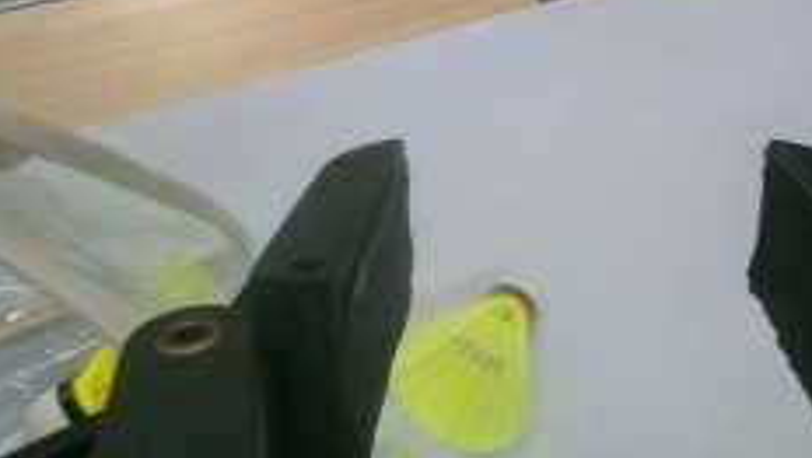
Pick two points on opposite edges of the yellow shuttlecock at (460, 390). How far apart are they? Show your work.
Actual span ≈ 6.0 cm
Edges: (456, 447), (466, 307)
Apparent span = √((466 - 456)² + (447 - 307)²) = 140 px
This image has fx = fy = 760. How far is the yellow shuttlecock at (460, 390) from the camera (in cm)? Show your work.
Distance from the camera = focal length × actual span / apparent span = 760 × 6.0 / 140 = 32.6 cm
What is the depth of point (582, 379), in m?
0.370
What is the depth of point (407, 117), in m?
0.427
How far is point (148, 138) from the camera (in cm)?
36.8
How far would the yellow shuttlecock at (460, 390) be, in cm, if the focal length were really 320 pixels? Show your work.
Distance from the camera = focal length × actual span / apparent span = 320 × 6.0 / 140 = 13.7 cm
